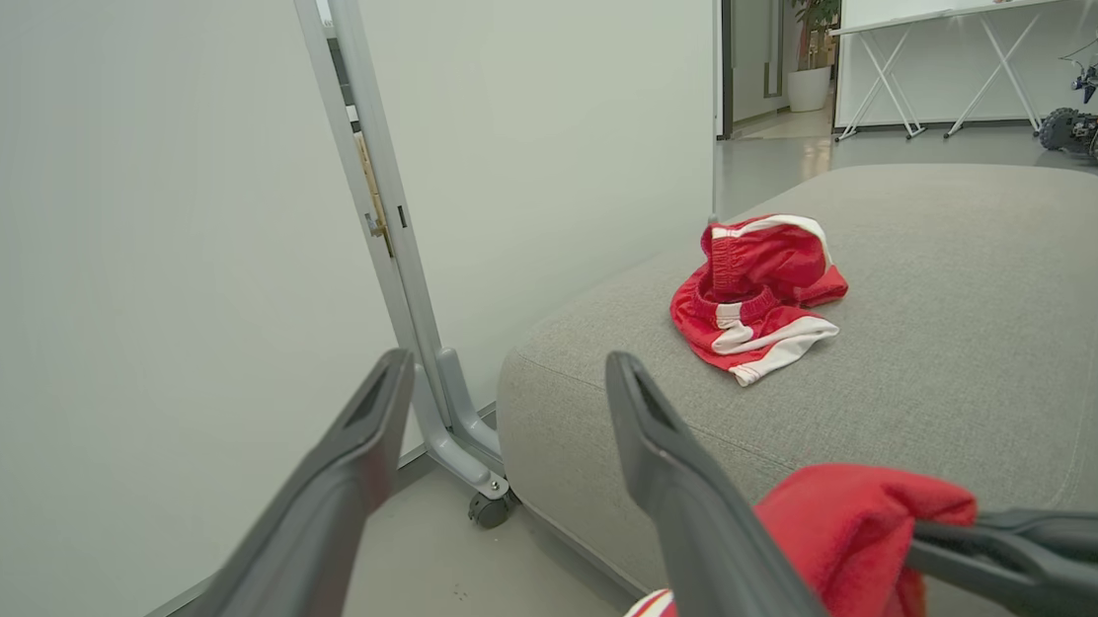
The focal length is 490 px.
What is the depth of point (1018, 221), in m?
0.61
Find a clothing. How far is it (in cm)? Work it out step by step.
Location: (768, 274)
Edges: (721, 224), (793, 362)
Apparent size = √((793 - 721)² + (362 - 224)²) = 156 px
Real size ≈ 15.0 cm
Distance from the camera = focal length · real size / apparent size = 490 · 15.0 / 156 = 47.1 cm
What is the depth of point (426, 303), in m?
0.83
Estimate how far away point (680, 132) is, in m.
1.18
